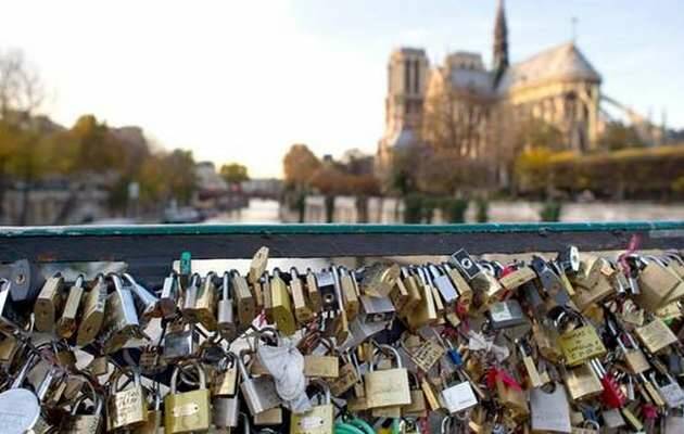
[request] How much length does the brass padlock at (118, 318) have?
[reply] 2.8 inches
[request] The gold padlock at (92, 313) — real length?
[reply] 2.8 inches
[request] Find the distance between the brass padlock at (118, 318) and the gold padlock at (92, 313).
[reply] 1.0 inches
